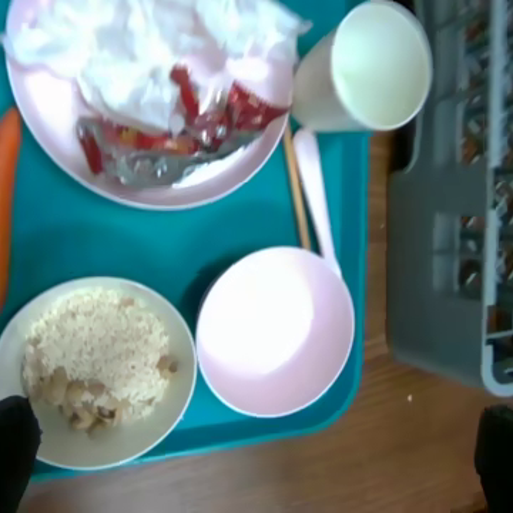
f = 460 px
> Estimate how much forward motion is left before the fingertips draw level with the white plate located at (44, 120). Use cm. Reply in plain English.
Along where the gripper points, the separation between its tips and the white plate located at (44, 120) is 22.6 cm.
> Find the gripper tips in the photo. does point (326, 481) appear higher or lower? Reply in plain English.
Point (326, 481) is lower in the photo.
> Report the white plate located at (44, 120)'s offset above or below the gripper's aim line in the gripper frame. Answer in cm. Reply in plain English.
The up/down move of the end effector in its own frame that lines it up with the white plate located at (44, 120) is 2.2 cm up.
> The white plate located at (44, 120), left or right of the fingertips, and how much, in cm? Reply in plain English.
Seen from the wrist camera, the white plate located at (44, 120) is offset from the fingertips by 13.3 cm to the left.
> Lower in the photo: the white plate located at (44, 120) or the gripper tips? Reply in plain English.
The gripper tips are lower in the photo.
